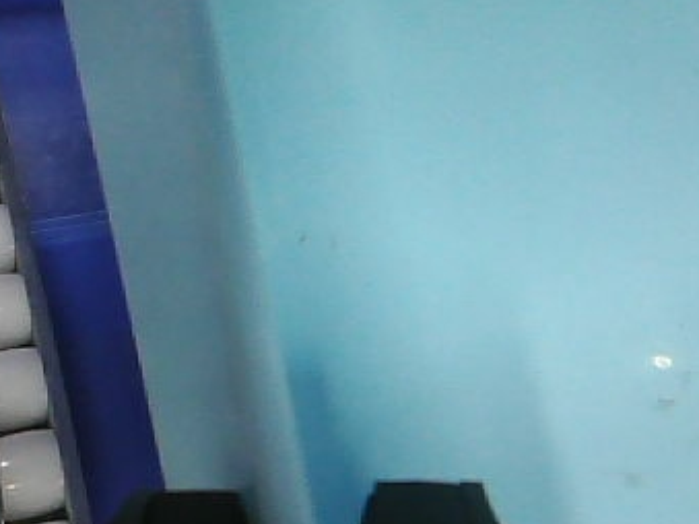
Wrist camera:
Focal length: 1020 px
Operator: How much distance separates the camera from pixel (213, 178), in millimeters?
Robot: approximately 116 mm
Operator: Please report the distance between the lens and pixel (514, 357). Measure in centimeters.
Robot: approximately 21.9 cm
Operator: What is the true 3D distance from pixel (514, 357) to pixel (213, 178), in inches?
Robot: approximately 4.7 in
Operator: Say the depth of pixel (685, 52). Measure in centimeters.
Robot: approximately 25.3 cm
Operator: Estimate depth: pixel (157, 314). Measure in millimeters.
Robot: approximately 160 mm
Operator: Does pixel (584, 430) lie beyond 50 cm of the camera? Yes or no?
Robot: no
